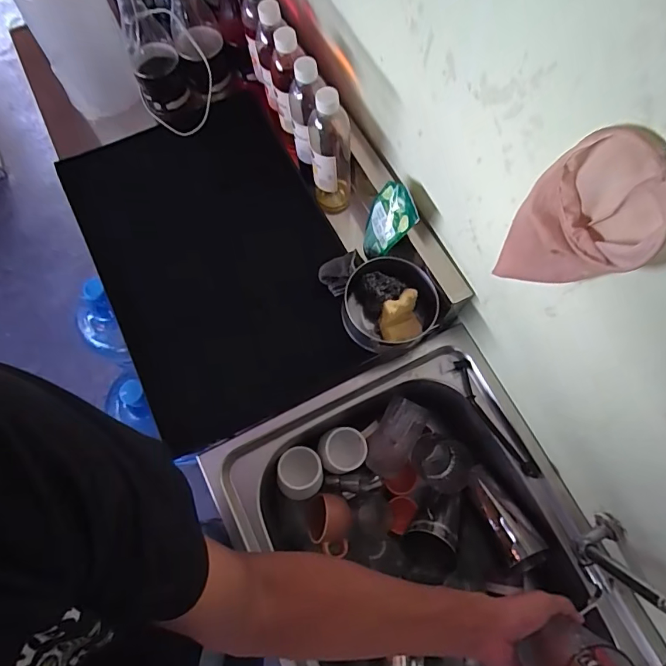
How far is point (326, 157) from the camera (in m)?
0.688
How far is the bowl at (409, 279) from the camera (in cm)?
72.4
